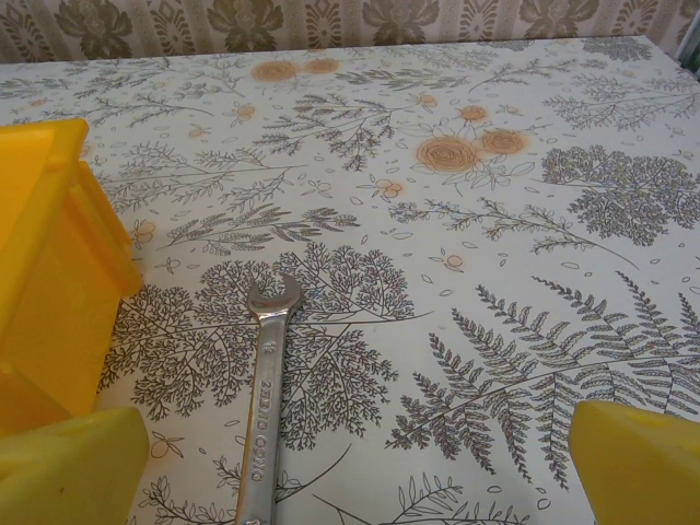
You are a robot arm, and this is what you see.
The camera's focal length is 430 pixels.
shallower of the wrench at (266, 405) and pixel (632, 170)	wrench at (266, 405)
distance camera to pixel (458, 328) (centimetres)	19.6
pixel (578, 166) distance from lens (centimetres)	27.0
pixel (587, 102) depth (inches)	12.6
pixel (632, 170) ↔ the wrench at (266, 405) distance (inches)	10.2
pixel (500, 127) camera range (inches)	11.9
